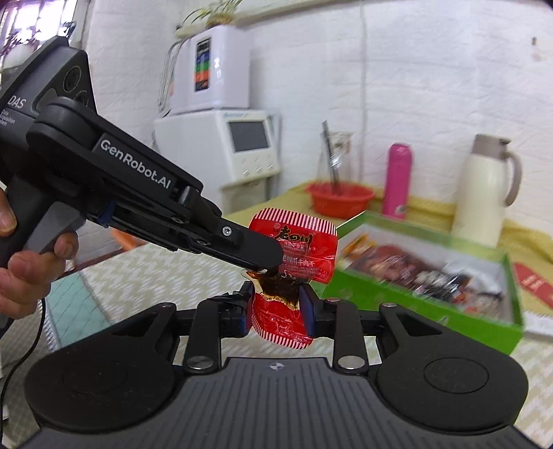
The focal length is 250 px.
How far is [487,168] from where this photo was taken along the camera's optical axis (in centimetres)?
40.1

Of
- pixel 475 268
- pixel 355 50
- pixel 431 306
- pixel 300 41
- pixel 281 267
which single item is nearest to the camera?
pixel 281 267

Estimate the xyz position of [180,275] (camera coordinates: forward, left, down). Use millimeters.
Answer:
(367, 147, 77)

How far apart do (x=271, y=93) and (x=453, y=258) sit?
2.441 ft

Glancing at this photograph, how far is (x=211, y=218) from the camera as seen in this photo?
120 millimetres

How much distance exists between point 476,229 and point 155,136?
3.499 ft

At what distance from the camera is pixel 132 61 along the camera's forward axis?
0.76m

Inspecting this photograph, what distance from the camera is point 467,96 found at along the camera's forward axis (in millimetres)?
452

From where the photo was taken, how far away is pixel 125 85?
78.1cm

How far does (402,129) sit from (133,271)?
692 millimetres

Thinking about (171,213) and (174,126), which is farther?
(174,126)

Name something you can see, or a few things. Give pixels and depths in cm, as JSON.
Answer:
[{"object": "red snack packet", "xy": [294, 249], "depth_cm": 16.1}]

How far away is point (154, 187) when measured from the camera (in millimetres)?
95

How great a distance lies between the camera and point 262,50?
0.76 meters

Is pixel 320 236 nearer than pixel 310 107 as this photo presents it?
Yes

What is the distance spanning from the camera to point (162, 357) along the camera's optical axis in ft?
0.18

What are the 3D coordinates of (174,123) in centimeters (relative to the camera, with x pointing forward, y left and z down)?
(78.0, 35.1, -34.2)

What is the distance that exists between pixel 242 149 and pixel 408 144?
0.46 m
